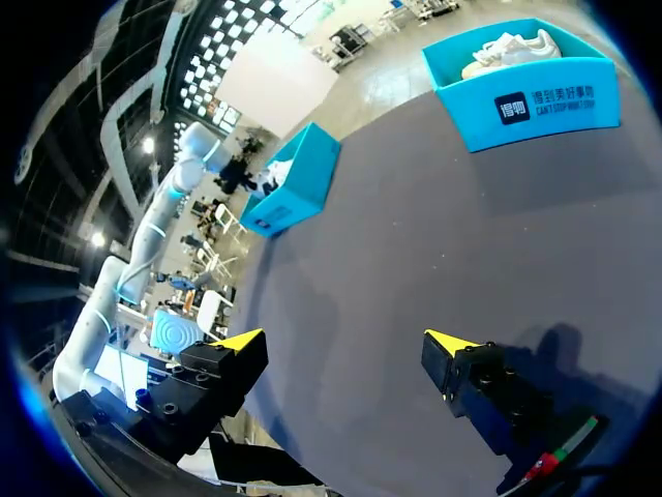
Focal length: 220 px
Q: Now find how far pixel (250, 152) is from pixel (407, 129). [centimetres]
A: 728.6 centimeters.
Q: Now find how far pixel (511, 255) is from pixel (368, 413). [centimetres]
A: 31.0 centimeters.
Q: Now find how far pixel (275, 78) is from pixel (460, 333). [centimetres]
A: 629.9 centimeters.
